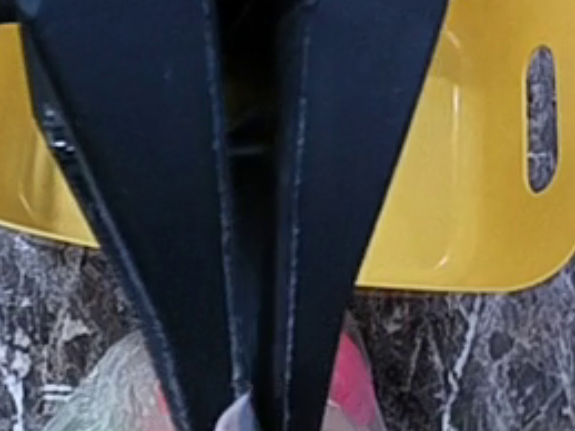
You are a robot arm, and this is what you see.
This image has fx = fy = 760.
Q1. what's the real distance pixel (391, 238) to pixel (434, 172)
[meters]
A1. 0.049

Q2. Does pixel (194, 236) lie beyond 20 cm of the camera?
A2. no

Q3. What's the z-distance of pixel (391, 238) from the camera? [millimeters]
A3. 435

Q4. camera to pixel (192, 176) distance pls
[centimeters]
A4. 8.6

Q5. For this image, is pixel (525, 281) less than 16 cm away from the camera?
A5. no

